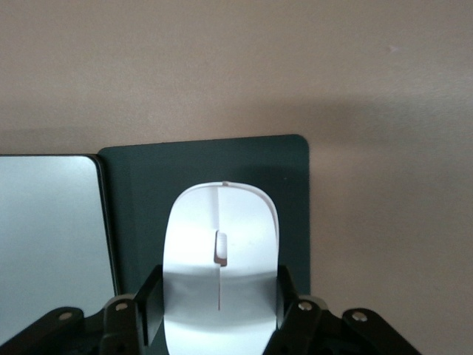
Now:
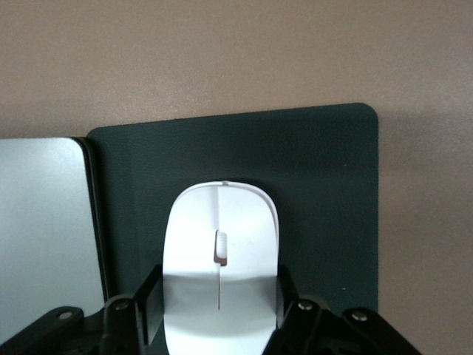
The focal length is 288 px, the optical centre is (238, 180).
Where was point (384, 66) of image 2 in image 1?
[314, 109]
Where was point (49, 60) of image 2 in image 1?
[69, 97]
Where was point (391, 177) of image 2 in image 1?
[319, 188]
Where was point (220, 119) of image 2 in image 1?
[195, 144]
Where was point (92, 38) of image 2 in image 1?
[101, 83]
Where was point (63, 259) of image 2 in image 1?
[81, 242]
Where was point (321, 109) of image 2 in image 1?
[268, 138]
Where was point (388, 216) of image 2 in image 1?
[317, 215]
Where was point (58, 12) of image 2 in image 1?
[76, 63]
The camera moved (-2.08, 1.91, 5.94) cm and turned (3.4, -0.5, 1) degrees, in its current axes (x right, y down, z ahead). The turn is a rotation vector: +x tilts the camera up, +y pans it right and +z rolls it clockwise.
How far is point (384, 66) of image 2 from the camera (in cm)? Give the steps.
In image 1: (314, 109)
Lens distortion: small
With the camera's turn undone = (314, 109) rotated by (-3.4, 0.5, -1) degrees = (315, 125)
Parallax in x = 315 - 384 = -69 px
Pixels from centre = 315 - 238 = 77 px
Depth = (focal length * move right - pixels from centre * move ahead) / parallax = (288 * (-2.08) - 77 * 5.94) / (-69) = (-599.04 - 457.38) / (-69) = -1056.42 / (-69) = 15.3 cm
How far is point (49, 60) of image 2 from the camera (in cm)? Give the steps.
In image 1: (69, 97)
Lens distortion: small
With the camera's turn undone = (69, 97) rotated by (-3.4, 0.5, -1) degrees = (74, 118)
Parallax in y = 118 - 60 = 58 px
Pixels from centre = 118 - 180 = -62 px
Depth = (focal length * move down - pixels from centre * move ahead) / parallax = (288 * 1.91 - (-62) * 5.94) / 58 = (550.08 - (-368.28)) / 58 = 918.36 / 58 = 15.8 cm
